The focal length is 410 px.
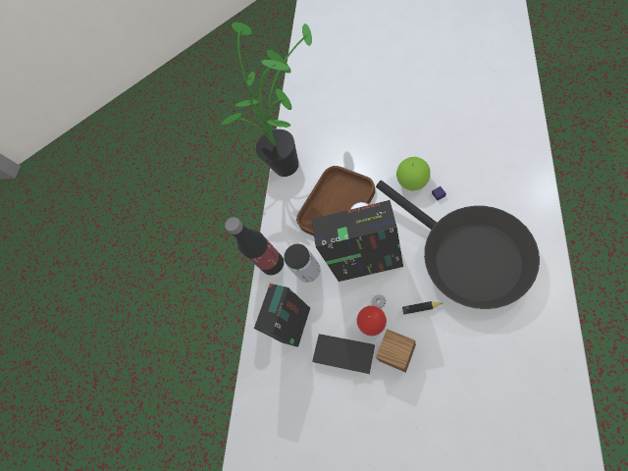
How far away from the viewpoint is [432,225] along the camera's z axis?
2.989 ft

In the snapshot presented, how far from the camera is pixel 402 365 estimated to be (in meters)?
0.791

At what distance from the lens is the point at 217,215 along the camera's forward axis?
2188mm

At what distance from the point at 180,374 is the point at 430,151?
1.490m

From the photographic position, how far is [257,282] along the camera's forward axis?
1.015 m

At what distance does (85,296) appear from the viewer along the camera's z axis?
2185mm

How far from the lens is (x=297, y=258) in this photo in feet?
2.930

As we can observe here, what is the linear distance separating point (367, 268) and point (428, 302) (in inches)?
6.01

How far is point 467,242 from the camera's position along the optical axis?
91.4cm

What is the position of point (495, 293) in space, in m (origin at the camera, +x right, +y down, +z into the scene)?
(0.392, 0.126, 0.853)

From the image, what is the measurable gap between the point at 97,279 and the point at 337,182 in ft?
5.495

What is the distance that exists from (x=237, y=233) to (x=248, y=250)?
66mm

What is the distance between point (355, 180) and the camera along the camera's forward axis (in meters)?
1.060

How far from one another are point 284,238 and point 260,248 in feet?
0.529

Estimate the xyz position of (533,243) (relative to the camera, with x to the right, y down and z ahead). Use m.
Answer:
(0.471, 0.017, 0.839)

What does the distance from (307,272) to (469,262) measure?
0.366m

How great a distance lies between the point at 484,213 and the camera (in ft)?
2.969

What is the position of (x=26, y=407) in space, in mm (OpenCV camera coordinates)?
(-1320, 795, 2012)
